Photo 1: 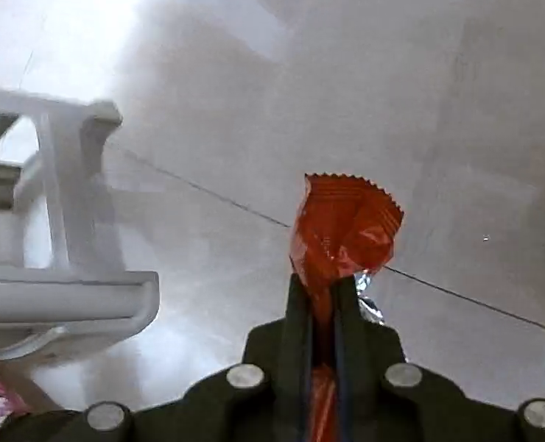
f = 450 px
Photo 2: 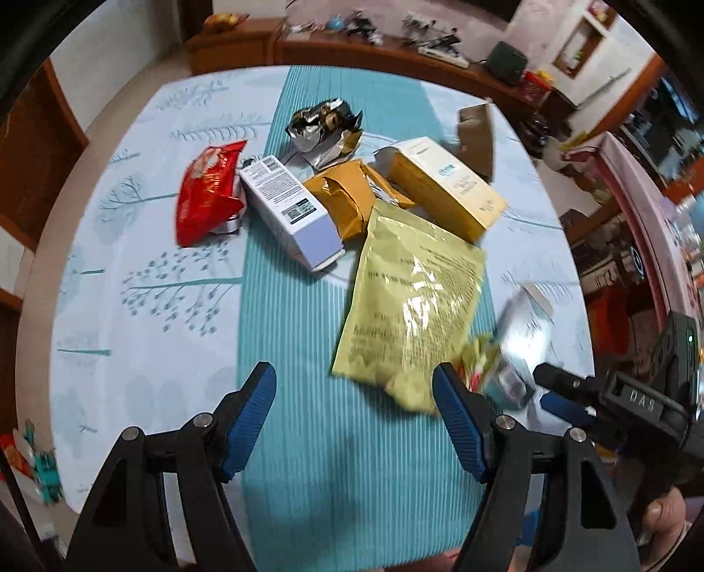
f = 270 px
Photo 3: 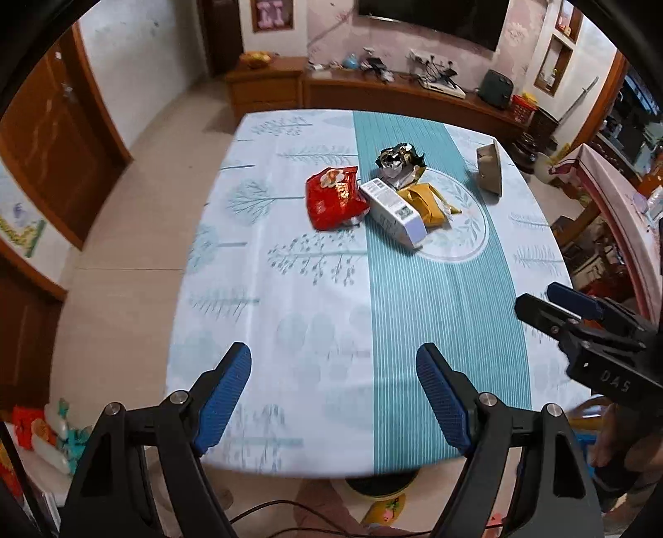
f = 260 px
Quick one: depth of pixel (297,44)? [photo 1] 0.486 metres.
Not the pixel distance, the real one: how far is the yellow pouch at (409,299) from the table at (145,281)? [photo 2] 0.229 metres.
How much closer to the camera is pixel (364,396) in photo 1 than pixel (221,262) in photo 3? 0.236 metres.
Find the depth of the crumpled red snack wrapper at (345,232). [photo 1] 0.114 metres.
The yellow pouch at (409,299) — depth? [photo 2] 0.199 metres.
